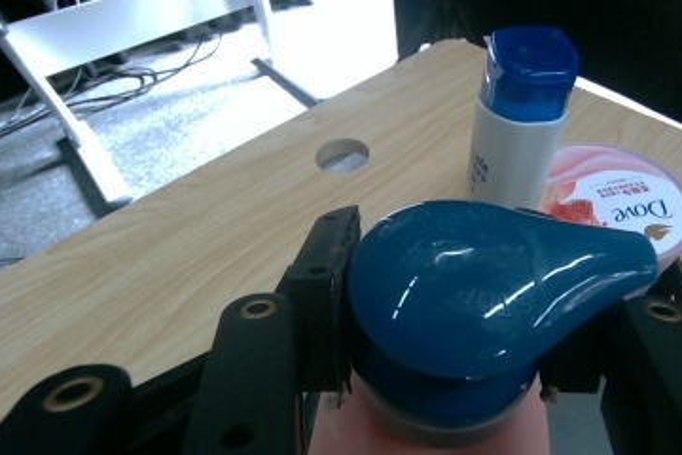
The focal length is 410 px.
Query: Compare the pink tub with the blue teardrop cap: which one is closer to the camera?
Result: blue teardrop cap
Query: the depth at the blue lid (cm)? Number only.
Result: 15.0
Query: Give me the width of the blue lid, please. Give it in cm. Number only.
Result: 3.4
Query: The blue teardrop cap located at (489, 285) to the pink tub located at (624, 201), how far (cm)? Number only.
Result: 20.1
